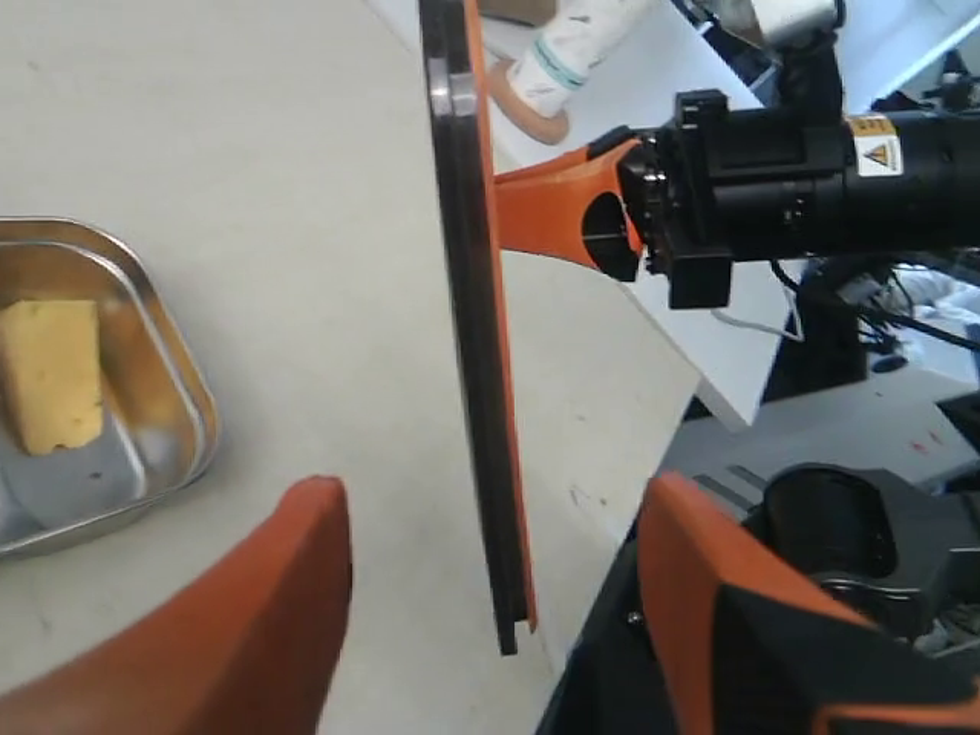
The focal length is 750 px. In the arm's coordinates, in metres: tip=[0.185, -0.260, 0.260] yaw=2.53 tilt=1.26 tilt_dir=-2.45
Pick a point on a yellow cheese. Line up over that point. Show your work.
Yellow cheese: pixel (49, 337)
Spot straight below the gripper: below the image
Error right in the image: about -0.067 m
Error up in the image: about 0.185 m
Image right, in the arm's axes = (cos(yaw), sin(yaw)) = (cos(2.53), sin(2.53)) = (-0.819, 0.574)
Image up, in the arm's axes = (-sin(yaw), cos(yaw)) = (-0.574, -0.819)
Move = error right * image right + error up * image up = -0.067 * (-0.819, 0.574) + 0.185 * (-0.574, -0.819) = (-0.051, -0.190) m
Target = tip + move = (0.185, -0.260) + (-0.051, -0.190) = (0.134, -0.450) m
Length of the move = sqrt((-0.051)^2 + (-0.190)^2) = 0.197 m
Already lined up (within 0.02 m)? 0.197 >= 0.02, so no
